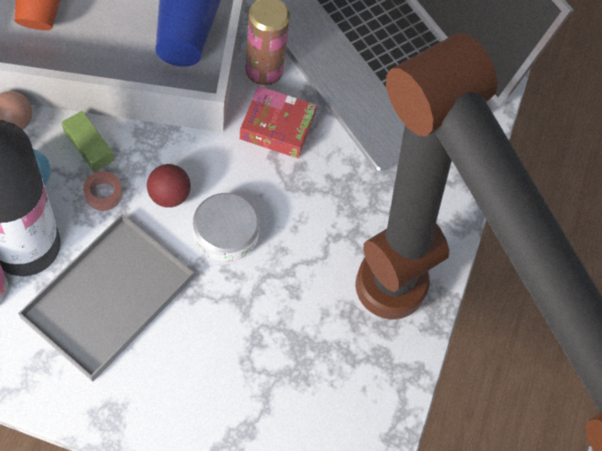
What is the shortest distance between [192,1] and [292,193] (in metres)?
0.29

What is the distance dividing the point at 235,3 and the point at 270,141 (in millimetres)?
198

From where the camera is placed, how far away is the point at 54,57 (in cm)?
140.5

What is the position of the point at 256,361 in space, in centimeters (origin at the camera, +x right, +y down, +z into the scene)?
(-5.4, 16.7, 124.5)

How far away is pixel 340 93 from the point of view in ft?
4.62

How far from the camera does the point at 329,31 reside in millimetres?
1452

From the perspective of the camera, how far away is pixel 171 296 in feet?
4.12

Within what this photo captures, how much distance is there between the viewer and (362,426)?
1222 millimetres

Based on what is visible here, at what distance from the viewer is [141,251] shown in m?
1.29

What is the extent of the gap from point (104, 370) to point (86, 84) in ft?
1.21

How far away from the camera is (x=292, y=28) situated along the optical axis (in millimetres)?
1449

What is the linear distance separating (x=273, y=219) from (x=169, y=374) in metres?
0.25

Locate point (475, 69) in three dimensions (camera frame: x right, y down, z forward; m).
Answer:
(0.155, -0.139, 0.910)

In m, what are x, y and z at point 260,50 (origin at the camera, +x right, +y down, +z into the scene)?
(-0.054, -0.231, 1.341)

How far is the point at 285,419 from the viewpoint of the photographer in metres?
1.22

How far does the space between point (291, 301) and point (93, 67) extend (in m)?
0.43

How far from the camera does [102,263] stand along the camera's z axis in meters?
1.28

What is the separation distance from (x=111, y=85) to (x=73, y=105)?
0.08 m
